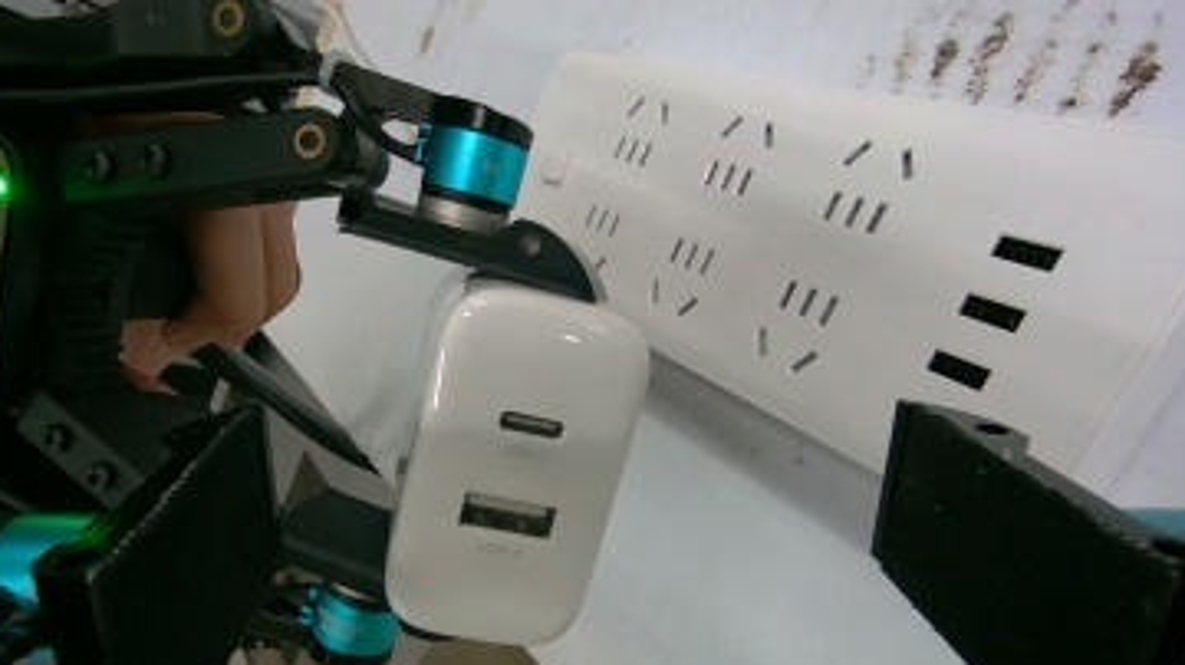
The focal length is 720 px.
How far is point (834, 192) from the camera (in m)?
0.19
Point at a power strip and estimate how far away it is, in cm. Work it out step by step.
Location: (867, 251)
Endpoints: (835, 447), (882, 98)
Apparent span = sqrt((882 - 835)**2 + (447 - 98)**2) = 352 px
True span ~ 9.0 cm
Depth = focal length * true span / apparent span = 720 * 9.0 / 352 = 18.4 cm
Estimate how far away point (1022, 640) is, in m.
0.08
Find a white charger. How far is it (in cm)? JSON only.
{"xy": [541, 363], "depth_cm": 7.6}
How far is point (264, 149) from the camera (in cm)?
9.2
